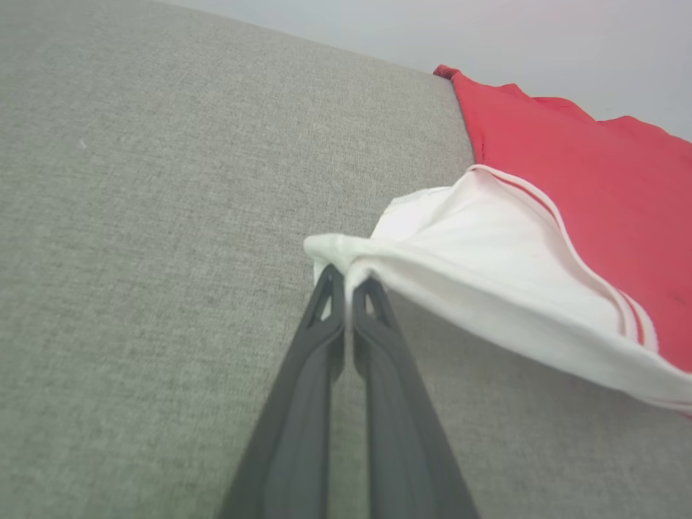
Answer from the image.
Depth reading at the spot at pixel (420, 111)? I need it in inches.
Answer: 10.5
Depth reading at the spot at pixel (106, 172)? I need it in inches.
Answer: 6.4
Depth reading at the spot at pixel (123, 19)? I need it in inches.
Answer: 10.8
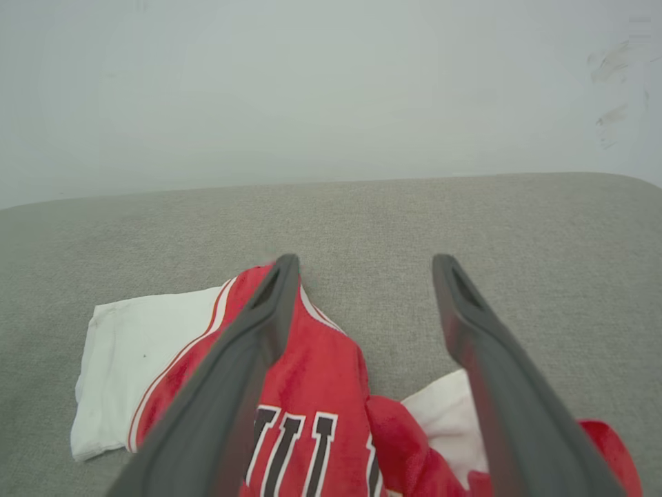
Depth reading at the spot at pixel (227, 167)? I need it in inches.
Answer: 26.9
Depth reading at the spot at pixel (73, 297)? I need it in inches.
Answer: 13.6
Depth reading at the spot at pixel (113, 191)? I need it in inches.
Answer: 30.2
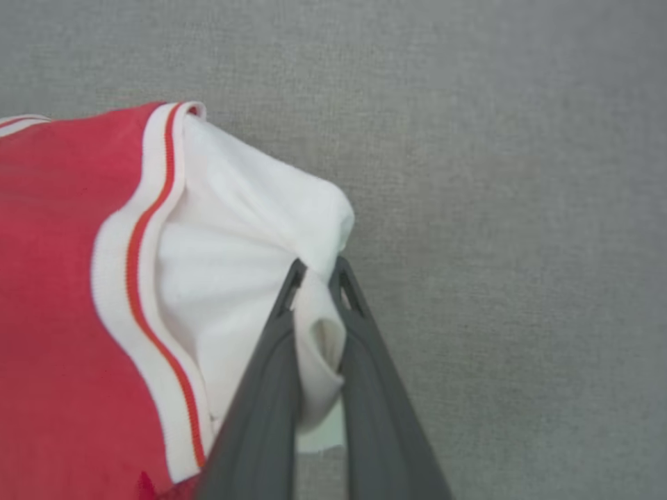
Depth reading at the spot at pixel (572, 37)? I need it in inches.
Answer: 8.5
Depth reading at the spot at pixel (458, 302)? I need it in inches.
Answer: 7.0
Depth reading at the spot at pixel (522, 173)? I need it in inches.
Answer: 7.6
